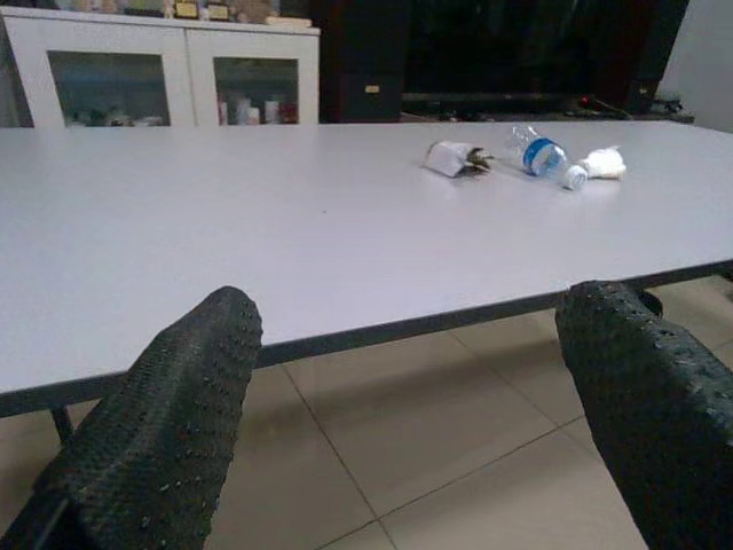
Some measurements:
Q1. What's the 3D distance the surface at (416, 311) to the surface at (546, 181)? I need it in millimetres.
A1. Roughly 401 mm

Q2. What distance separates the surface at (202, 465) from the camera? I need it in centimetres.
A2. Roughly 7.0 cm

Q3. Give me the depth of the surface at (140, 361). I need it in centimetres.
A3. Roughly 7.0 cm

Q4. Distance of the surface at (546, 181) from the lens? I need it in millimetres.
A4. Roughly 631 mm

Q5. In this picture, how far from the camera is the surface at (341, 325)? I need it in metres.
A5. Roughly 0.304 m

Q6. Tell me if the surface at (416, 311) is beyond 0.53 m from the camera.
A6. No

